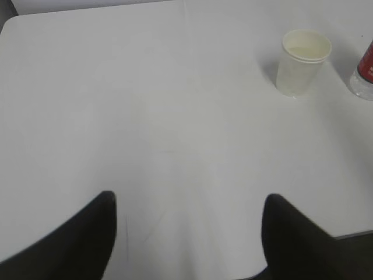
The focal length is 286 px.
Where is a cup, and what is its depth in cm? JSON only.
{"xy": [303, 61], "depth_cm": 38.4}
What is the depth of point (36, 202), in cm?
34.2
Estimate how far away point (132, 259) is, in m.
0.303
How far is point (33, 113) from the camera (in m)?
0.433
